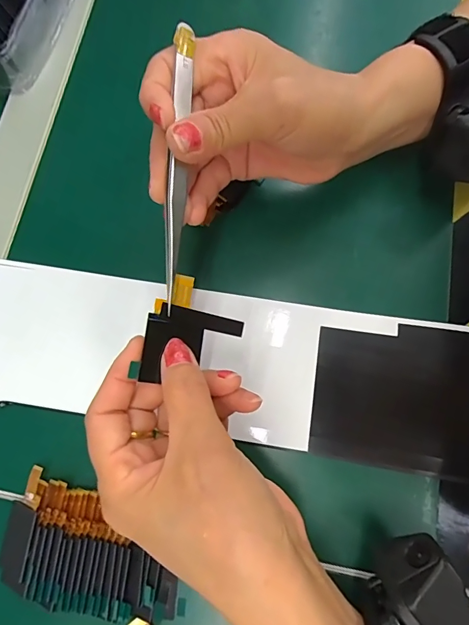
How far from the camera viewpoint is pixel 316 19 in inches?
34.97

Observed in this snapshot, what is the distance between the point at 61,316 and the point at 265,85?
0.18 m

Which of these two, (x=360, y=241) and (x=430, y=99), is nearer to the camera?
(x=430, y=99)

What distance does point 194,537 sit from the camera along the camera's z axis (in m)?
0.15

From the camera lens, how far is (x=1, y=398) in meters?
0.24

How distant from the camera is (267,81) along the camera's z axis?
0.17 meters

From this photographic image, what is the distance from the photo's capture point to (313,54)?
3.266 ft

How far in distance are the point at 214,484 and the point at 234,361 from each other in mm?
99

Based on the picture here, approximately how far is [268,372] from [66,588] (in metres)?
0.15

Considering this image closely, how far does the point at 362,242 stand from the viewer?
0.26 m

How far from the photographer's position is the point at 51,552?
0.684ft

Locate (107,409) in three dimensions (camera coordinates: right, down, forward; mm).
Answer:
(-56, 43, 179)

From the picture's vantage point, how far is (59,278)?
0.26 meters

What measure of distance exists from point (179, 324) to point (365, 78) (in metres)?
0.15

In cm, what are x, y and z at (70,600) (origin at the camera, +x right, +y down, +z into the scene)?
(-8.1, 14.2, 20.3)

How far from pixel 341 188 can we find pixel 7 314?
23.1cm

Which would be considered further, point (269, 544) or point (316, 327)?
point (316, 327)

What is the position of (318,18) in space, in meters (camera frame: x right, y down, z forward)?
(0.188, -0.654, 0.881)

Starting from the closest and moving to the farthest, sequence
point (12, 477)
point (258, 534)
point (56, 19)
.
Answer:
point (258, 534)
point (12, 477)
point (56, 19)

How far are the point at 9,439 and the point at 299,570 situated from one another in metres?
0.18

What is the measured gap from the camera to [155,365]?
0.19 meters

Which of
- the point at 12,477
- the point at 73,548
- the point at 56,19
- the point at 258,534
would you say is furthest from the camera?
the point at 56,19
